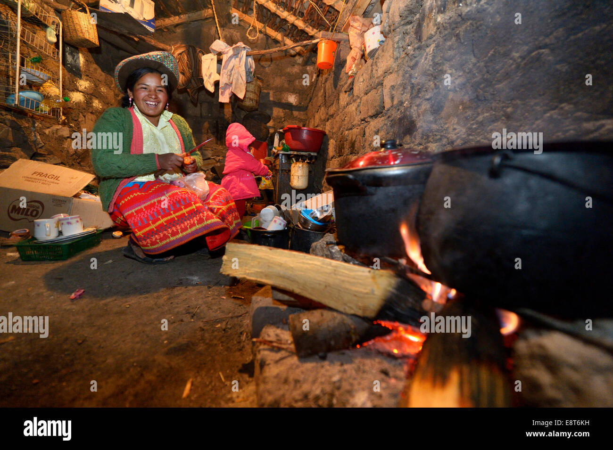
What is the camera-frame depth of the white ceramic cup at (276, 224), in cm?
276.8
